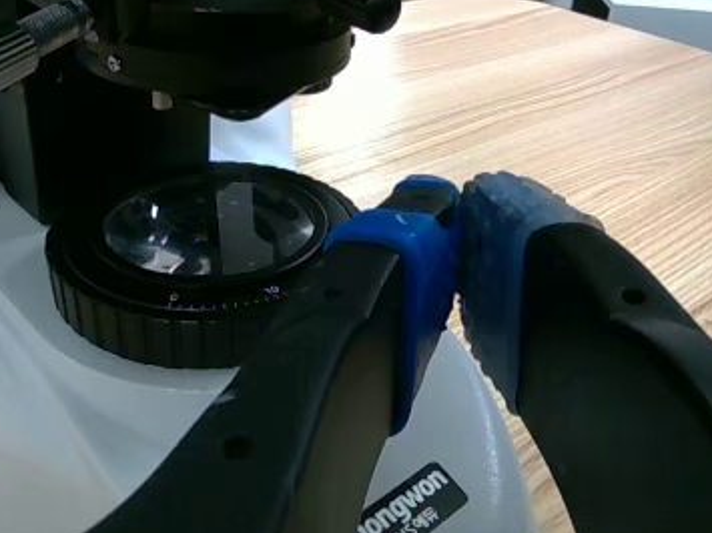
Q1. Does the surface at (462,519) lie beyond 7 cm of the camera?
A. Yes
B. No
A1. A. Yes

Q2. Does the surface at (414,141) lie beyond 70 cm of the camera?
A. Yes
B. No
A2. B. No

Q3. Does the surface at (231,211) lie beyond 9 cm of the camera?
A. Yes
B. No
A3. A. Yes

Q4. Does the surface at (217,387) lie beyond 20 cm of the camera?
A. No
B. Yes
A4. A. No

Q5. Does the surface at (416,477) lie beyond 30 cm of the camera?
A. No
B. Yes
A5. A. No

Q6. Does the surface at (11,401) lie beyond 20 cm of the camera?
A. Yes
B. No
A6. B. No

